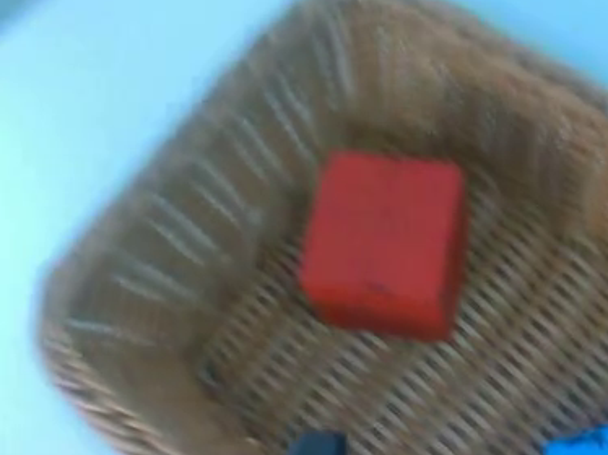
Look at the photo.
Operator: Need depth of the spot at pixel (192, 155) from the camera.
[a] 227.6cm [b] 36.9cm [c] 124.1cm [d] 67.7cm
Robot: b
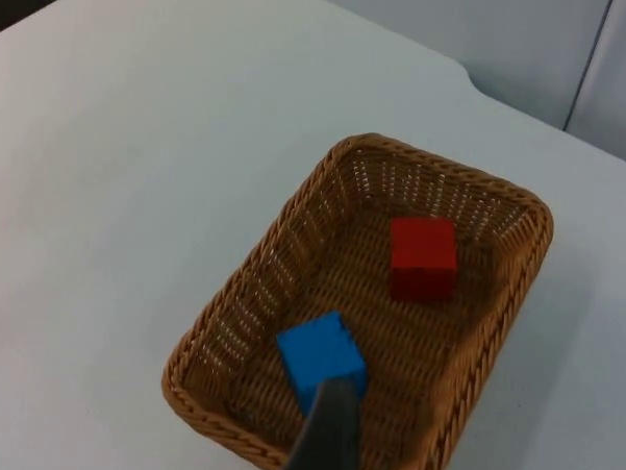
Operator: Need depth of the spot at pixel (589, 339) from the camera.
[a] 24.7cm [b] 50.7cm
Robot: b
